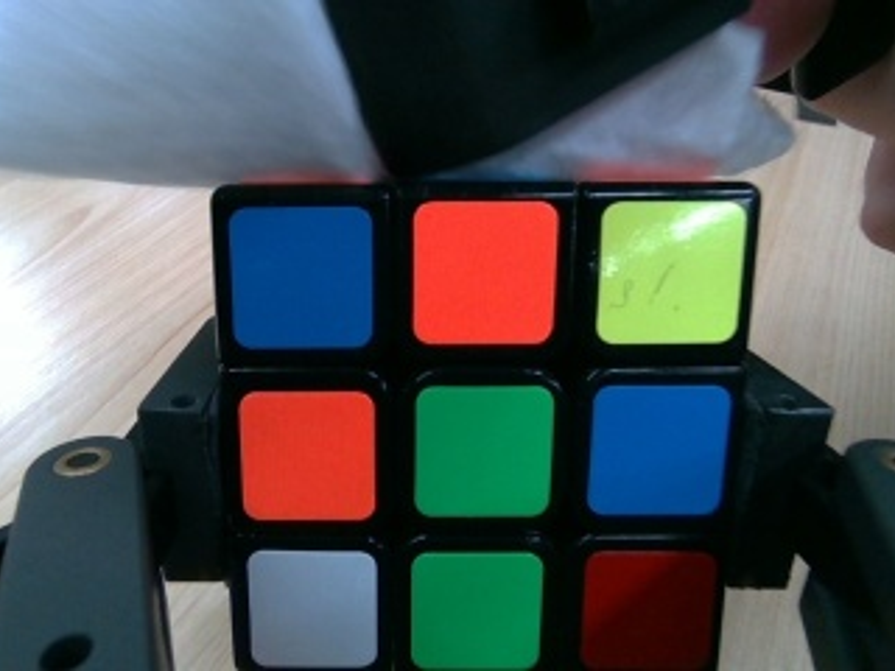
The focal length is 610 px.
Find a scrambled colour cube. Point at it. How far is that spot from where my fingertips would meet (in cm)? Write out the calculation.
Where the fingertips would meet: at (443, 370), depth ≈ 11.2 cm
Scrambled colour cube: at (482, 431), depth ≈ 6.9 cm
Forward = object depth - fingertip depth = 6.9 - 11.2 = -4.3 cm
Right of the fingertips ≈ 0.0 cm
Down from the fingertips ≈ 0.4 cm
Straight-line distance = √(forward² + right² + down²) = √((-4.3)² + 0.0² + 0.4²) = 4.3 cm
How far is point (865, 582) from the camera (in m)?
0.058
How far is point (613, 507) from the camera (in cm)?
6.9
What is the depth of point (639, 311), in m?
0.066
